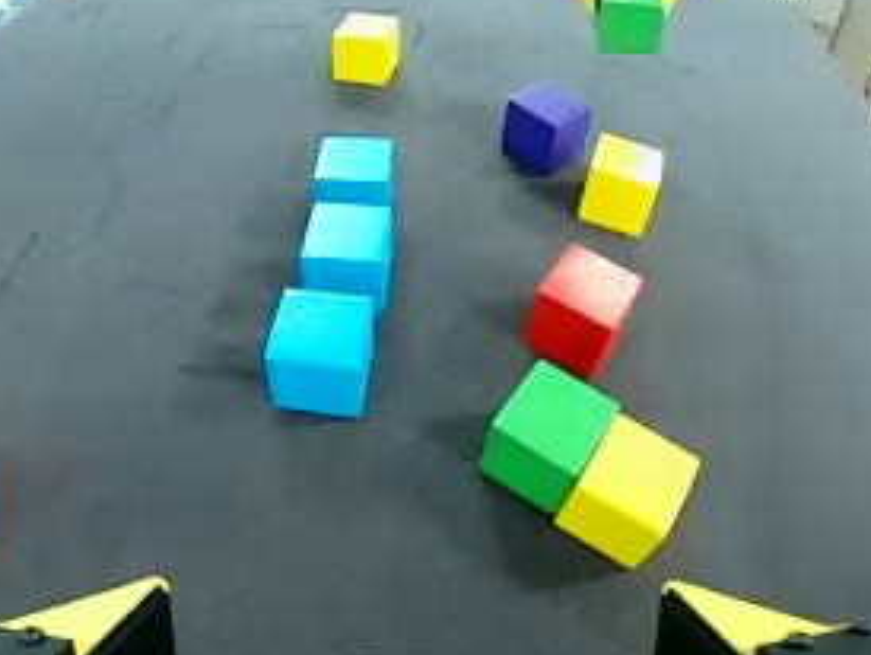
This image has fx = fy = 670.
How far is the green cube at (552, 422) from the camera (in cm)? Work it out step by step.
Actual size ≈ 4.1 cm
Edge pixels: (512, 491), (577, 379)
Size in pixels = √((577 - 512)² + (491 - 379)²) = 129 px
Depth = focal length × actual size / size in pixels = 670 × 4.1 / 129 = 21.3 cm
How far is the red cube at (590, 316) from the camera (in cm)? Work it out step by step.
Actual size ≈ 3.3 cm
Edge pixels: (537, 290), (622, 332)
Size in pixels = √((622 - 537)² + (332 - 290)²) = 95 px
Depth = focal length × actual size / size in pixels = 670 × 3.3 / 95 = 23.3 cm
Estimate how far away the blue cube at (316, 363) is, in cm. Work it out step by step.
Actual size ≈ 3.9 cm
Edge pixels: (311, 410), (326, 293)
Size in pixels = √((326 - 311)² + (410 - 293)²) = 118 px
Depth = focal length × actual size / size in pixels = 670 × 3.9 / 118 = 22.1 cm
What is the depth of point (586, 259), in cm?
23.8
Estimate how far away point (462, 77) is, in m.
0.367
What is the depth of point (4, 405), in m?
0.221
